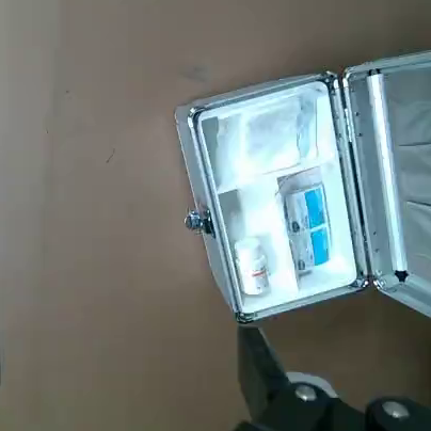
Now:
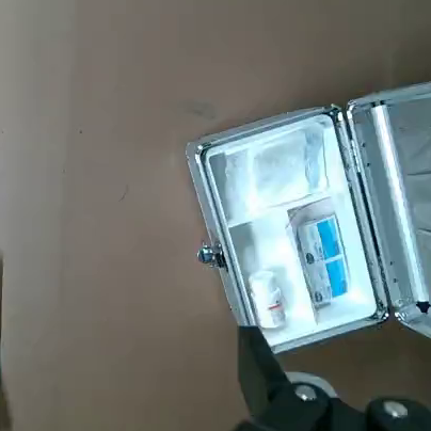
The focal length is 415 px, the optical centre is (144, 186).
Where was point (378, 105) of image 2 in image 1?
[374, 73]
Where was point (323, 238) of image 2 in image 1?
[310, 207]
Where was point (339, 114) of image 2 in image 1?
[335, 82]
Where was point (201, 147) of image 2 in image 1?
[193, 111]
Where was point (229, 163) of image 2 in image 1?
[222, 128]
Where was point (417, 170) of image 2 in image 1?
[409, 141]
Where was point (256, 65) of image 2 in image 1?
[250, 28]
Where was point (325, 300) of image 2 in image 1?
[308, 268]
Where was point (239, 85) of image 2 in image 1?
[232, 49]
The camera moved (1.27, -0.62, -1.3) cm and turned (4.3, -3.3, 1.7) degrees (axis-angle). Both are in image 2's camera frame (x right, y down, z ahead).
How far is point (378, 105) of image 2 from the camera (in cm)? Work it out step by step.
Match in image 1: (374, 73)
Lens distortion: small
Corrected for the turn = (374, 73) rotated by (-4.3, 3.3, -1.7) degrees = (399, 95)
Shift in x = 399 - 378 = 21 px
Pixels from centre = 399 - 144 = 255 px
Depth = (focal length * move right - pixels from centre * move ahead) / shift = (415 * 1.27 - 255 * (-1.3)) / 21 = (527.05 - (-331.5)) / 21 = 858.55 / 21 = 40.9 cm
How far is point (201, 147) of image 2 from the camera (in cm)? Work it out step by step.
Match in image 1: (193, 111)
Lens distortion: small
Corrected for the turn = (193, 111) rotated by (-4.3, 3.3, -1.7) degrees = (215, 141)
Shift in x = 215 - 201 = 14 px
Pixels from centre = 215 - 144 = 71 px
Depth = (focal length * move right - pixels from centre * move ahead) / shift = (415 * 1.27 - 71 * (-1.3)) / 14 = (527.05 - (-92.3)) / 14 = 619.35 / 14 = 44.2 cm
